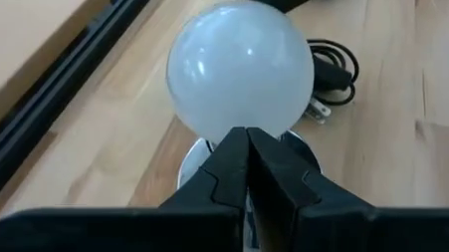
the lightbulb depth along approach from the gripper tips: 8 millimetres
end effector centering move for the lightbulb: left: 2 millimetres, up: 20 millimetres
